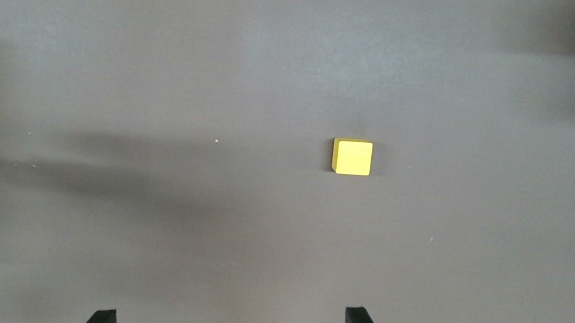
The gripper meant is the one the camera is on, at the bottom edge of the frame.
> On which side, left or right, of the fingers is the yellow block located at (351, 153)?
right
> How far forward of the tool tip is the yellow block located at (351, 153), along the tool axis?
41.5 centimeters
